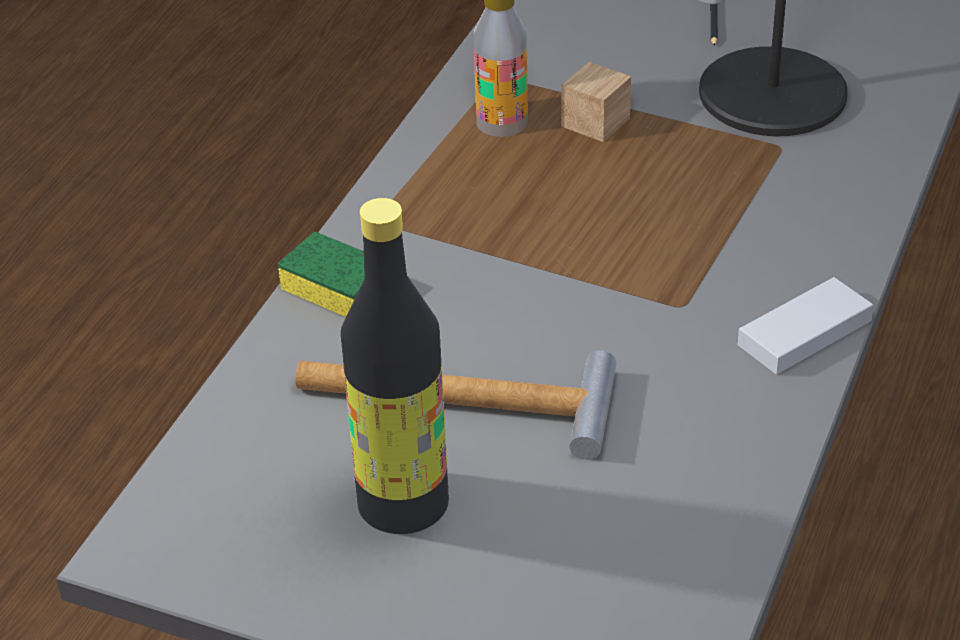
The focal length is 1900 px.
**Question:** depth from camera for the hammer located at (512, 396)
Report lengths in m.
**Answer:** ~1.63m.

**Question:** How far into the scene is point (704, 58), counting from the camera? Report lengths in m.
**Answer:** ~2.06m.

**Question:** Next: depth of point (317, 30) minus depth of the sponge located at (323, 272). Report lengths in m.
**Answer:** ~1.87m.

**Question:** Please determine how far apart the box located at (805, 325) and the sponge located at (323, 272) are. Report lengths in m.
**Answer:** ~0.44m.

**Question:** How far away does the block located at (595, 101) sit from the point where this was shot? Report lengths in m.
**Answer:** ~1.92m.

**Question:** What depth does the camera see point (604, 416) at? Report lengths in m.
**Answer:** ~1.61m.

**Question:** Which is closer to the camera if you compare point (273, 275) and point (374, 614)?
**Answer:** Point (374, 614).

